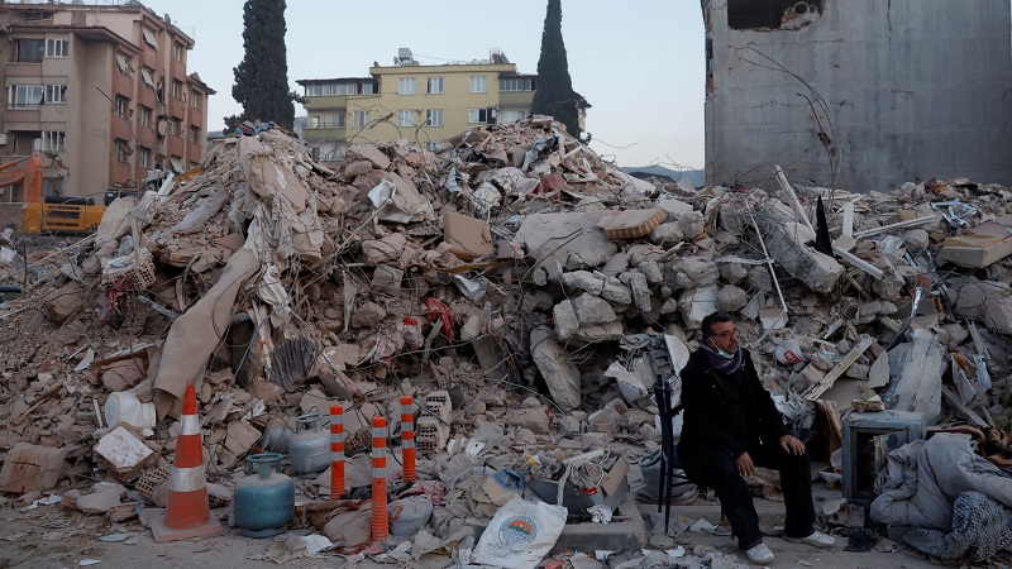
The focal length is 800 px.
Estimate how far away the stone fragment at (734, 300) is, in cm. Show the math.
Edges: (716, 298), (748, 298)
Physical size ≈ 34.9 cm
Size in pixels = 748 − 716 = 32 px
Distance from the camera = focal length × physical size ÷ size in pixels = 800 × 34.9 ÷ 32 = 872.5 cm
